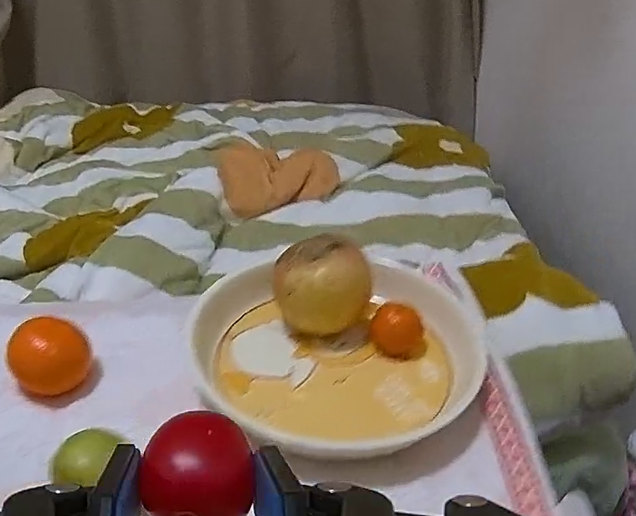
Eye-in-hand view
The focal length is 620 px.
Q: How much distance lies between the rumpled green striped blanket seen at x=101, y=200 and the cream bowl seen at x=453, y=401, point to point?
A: 773 millimeters.
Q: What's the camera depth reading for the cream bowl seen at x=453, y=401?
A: 383 millimeters.
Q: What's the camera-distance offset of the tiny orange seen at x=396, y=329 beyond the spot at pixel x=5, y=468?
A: 95 millimeters.
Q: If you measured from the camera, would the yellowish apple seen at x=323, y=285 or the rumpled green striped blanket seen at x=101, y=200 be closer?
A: The yellowish apple.
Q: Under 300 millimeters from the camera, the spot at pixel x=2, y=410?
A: No.
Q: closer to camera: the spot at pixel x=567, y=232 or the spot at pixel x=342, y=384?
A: The spot at pixel x=342, y=384.
